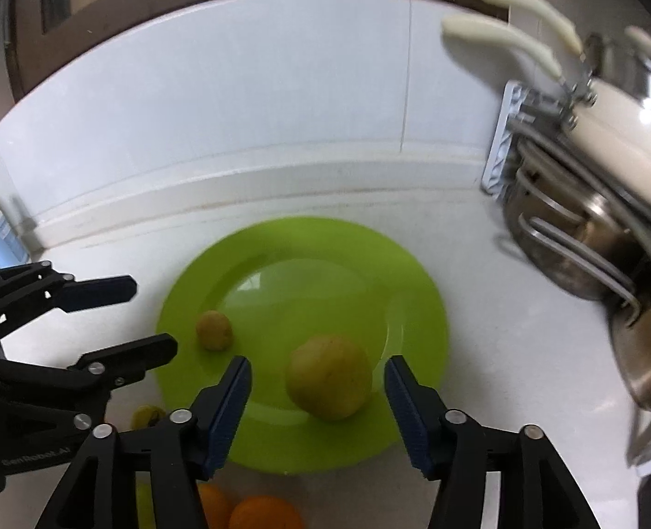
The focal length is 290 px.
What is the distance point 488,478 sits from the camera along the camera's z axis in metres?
0.123

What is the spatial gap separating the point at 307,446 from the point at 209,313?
0.370 feet

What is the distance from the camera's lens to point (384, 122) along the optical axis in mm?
295

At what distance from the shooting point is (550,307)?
8.46 inches

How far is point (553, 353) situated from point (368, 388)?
0.182 metres

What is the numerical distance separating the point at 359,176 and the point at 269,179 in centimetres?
10.5

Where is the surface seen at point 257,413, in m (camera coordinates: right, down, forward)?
(-0.043, 0.093, 0.157)

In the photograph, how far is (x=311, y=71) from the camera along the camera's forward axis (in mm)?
245

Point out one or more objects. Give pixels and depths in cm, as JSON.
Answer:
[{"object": "larger dull yellow-green fruit", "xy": [329, 376], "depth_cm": 13.6}]

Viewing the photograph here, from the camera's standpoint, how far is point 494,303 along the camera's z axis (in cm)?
22.2

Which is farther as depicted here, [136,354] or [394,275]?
[394,275]

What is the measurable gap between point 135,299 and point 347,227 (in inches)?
8.66

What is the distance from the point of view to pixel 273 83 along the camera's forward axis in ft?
0.816

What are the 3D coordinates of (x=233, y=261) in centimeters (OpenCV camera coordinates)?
(-8.2, -0.3, 24.3)

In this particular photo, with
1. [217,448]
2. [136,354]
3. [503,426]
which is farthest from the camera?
[503,426]

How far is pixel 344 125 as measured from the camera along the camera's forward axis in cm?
29.5

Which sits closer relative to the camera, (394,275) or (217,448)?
(217,448)

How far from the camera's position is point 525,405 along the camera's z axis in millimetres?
155
